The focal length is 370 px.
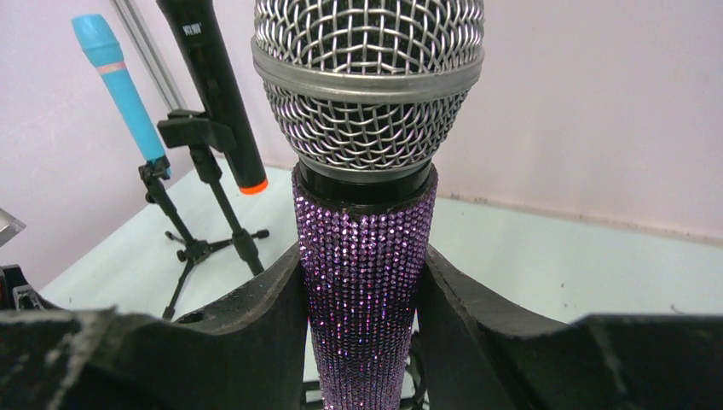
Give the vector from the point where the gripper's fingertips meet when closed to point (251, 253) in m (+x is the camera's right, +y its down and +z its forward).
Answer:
(-0.146, 0.044, 0.329)

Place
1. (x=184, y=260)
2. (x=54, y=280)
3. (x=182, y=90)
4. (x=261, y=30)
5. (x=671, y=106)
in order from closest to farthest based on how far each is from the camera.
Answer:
(x=261, y=30)
(x=671, y=106)
(x=184, y=260)
(x=54, y=280)
(x=182, y=90)

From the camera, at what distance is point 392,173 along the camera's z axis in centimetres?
8.0

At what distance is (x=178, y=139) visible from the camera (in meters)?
0.359

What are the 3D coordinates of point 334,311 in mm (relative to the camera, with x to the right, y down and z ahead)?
(-9, 31, 109)

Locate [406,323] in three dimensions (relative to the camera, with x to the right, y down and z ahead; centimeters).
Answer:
(1.4, 3.8, 11.9)

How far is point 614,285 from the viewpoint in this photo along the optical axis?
0.493 meters

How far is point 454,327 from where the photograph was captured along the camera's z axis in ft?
0.275

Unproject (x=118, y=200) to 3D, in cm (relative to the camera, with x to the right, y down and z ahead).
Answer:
(-54.9, -1.4, 81.0)

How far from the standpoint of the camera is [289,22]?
0.214ft

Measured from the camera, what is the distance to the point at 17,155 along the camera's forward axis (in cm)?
64.0

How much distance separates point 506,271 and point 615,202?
212 mm

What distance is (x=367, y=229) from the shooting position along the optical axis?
88 millimetres

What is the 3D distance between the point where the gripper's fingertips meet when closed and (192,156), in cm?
29.8

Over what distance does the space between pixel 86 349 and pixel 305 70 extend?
0.052 metres

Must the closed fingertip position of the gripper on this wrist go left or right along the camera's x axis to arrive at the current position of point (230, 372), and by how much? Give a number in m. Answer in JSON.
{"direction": "left", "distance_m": 0.021}

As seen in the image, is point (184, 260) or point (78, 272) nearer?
point (184, 260)

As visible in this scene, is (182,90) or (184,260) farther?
(182,90)

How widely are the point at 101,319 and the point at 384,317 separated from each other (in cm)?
8.4

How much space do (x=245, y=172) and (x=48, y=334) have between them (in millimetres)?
365

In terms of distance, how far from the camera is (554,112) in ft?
1.707

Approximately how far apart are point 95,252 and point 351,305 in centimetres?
80.0

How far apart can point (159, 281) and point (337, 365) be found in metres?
0.609

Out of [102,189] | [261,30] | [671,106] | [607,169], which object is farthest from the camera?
[102,189]

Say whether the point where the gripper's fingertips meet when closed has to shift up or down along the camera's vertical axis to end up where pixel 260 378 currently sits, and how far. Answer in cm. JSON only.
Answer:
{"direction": "down", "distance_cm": 1.8}

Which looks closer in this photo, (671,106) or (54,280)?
(671,106)

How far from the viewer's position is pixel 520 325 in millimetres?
67
